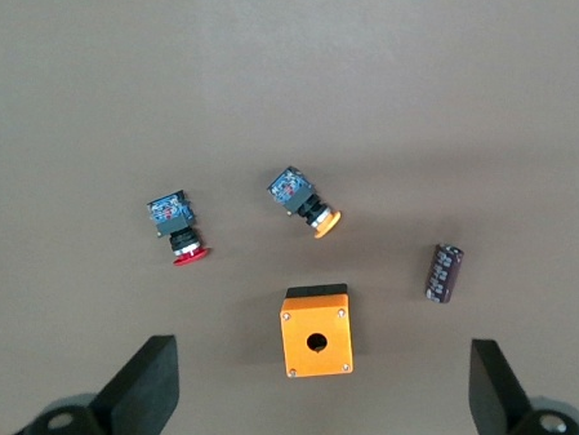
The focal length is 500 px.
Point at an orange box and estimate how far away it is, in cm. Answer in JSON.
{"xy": [314, 310], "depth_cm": 52.5}
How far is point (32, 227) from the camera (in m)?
0.562
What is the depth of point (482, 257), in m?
0.584
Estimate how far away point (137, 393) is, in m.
0.122
